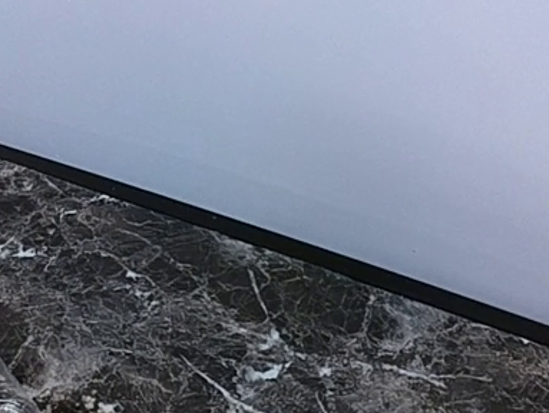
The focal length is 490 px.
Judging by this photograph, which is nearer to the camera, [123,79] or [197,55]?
[197,55]

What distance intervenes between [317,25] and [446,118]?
0.100 meters

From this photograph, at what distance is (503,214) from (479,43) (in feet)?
0.418

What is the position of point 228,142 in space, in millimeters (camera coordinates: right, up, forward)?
(-36, 50, 380)

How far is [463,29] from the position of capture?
260 mm

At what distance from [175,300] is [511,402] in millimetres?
254

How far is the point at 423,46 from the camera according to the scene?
277 millimetres

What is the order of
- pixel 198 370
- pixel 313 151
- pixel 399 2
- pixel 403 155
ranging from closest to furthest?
pixel 399 2
pixel 198 370
pixel 403 155
pixel 313 151

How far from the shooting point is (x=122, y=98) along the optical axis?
0.387 meters

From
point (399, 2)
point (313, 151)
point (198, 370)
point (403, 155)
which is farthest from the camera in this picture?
point (313, 151)

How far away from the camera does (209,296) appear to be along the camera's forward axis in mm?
351

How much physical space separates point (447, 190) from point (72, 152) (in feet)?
1.137

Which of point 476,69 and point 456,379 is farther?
point 456,379

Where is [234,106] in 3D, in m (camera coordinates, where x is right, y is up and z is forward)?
(-0.029, 0.073, 0.355)

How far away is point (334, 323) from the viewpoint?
13.48 inches

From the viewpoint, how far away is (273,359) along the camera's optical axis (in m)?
0.317

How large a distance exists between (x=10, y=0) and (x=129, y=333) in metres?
0.299

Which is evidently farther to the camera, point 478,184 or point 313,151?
point 313,151

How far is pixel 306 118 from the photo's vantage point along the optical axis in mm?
340

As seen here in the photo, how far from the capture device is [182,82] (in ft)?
1.175

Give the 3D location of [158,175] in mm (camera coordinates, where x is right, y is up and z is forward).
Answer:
(-104, 28, 432)

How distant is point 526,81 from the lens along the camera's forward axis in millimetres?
263

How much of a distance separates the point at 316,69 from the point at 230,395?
0.217 meters
